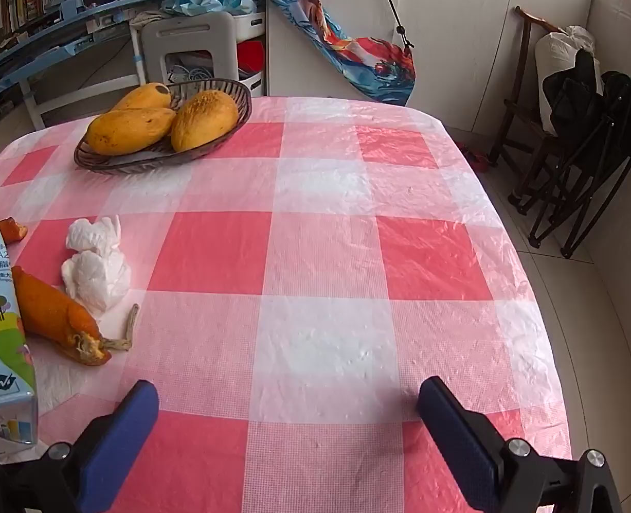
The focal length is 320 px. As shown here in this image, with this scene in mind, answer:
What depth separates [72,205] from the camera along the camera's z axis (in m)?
0.169

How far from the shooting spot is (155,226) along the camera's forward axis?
0.522 feet

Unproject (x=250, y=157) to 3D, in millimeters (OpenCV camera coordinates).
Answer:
(-43, -68, 205)

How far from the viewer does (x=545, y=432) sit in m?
0.096

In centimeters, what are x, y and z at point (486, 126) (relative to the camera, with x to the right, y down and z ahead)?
(69.1, -54.0, 107.1)

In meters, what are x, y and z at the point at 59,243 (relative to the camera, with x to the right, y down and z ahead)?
(-0.155, -0.014, 0.148)

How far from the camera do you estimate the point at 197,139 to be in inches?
7.54

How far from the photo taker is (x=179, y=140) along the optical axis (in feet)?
0.622

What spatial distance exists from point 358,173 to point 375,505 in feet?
0.591

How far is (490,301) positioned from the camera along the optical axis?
0.461 ft

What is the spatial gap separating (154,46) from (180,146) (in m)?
0.974

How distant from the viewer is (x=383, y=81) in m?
0.900

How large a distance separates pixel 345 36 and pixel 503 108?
670 millimetres

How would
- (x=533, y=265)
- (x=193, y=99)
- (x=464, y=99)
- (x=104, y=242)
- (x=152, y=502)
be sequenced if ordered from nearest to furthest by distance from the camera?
(x=152, y=502)
(x=104, y=242)
(x=193, y=99)
(x=533, y=265)
(x=464, y=99)

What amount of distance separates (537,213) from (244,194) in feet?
3.818

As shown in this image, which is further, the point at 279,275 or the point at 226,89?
the point at 226,89

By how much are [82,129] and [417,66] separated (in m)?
1.040

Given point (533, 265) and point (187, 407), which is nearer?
point (187, 407)

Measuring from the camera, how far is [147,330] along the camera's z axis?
119 mm

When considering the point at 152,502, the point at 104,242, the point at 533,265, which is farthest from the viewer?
the point at 533,265

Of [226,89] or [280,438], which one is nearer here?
[280,438]

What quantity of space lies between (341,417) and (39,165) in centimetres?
32.5

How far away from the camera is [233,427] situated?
0.097 metres
